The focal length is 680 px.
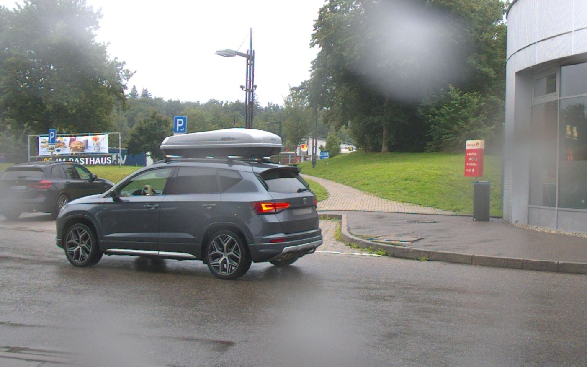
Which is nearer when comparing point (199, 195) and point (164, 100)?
point (199, 195)

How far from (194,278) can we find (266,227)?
1350 millimetres

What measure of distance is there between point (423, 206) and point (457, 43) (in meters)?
21.9

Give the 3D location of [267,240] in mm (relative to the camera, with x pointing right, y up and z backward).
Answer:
(-339, -705, -8885)

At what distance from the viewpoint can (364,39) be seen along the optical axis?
4163 cm

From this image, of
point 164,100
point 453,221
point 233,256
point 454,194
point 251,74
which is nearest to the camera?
point 233,256

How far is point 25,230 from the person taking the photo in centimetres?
1721

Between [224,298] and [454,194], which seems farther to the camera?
[454,194]

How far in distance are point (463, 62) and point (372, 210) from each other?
2657cm

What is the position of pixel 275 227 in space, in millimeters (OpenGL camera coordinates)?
(-233, -555, -8936)

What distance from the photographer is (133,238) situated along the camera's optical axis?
997 cm

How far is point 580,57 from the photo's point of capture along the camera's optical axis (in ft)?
48.0

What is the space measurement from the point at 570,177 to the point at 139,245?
9960 mm

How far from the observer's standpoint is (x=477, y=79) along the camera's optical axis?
4221 centimetres

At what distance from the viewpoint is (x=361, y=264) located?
35.2 ft

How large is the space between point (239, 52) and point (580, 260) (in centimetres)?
1460

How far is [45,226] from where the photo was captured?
60.0 feet

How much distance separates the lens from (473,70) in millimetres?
41767

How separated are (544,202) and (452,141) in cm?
2520

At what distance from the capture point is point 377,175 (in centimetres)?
3185

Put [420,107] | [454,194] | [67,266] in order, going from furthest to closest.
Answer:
[420,107]
[454,194]
[67,266]

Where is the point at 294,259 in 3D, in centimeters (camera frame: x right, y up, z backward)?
(2, -96, -908)

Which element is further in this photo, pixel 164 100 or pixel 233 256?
pixel 164 100
